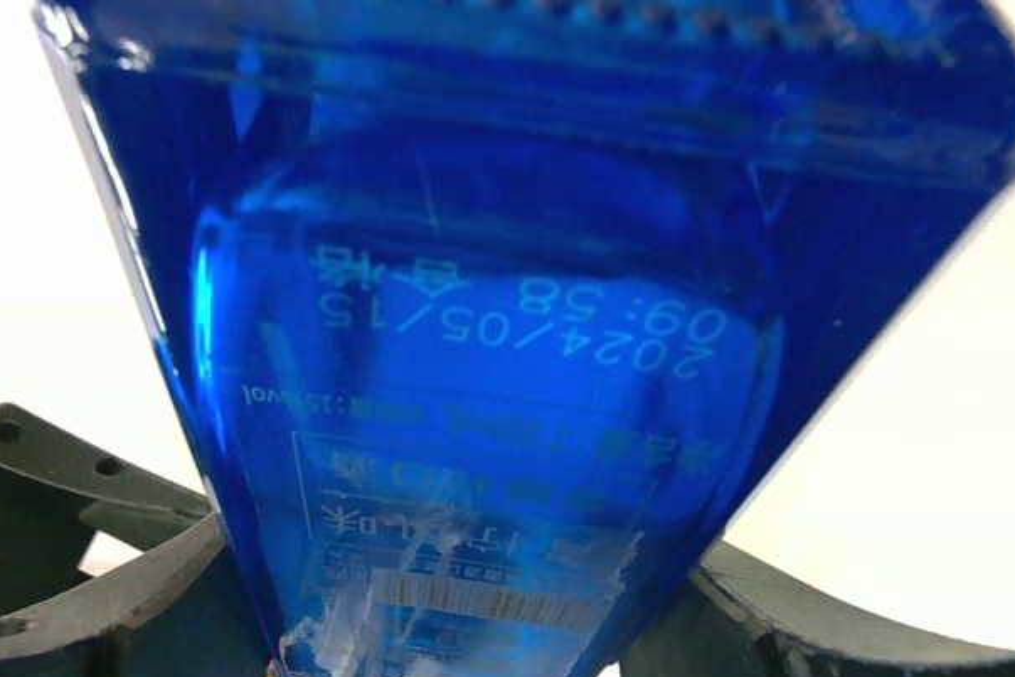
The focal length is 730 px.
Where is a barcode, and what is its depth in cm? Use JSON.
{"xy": [473, 598], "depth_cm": 9.1}
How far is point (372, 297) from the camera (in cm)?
5.7
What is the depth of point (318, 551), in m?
0.086
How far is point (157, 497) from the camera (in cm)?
23.5
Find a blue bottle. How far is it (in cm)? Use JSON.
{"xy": [532, 234], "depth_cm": 5.3}
